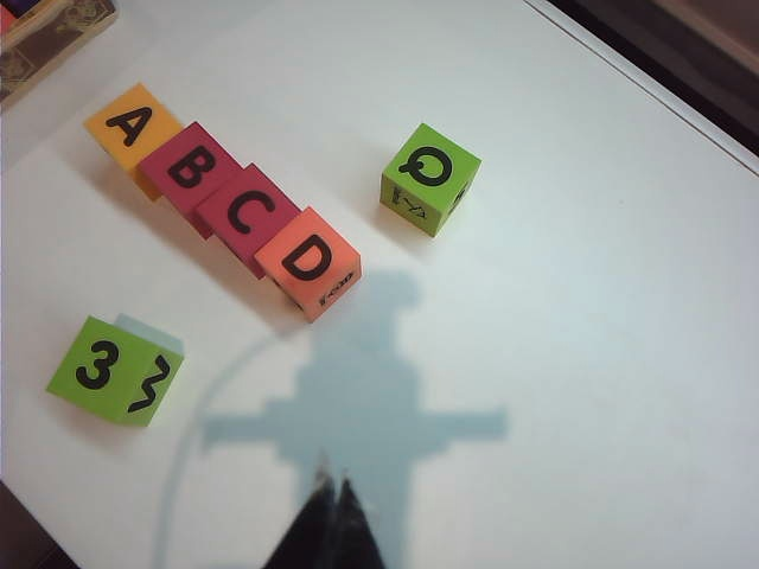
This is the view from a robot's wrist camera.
If you stood opposite the camera facing the lens, which side is the orange block @ column 135, row 125 on, right or left? -> right
To line the orange block @ column 135, row 125 up horizontally with the cube @ column 428, row 177 in the image, which way should it not slide, right or left? -> left
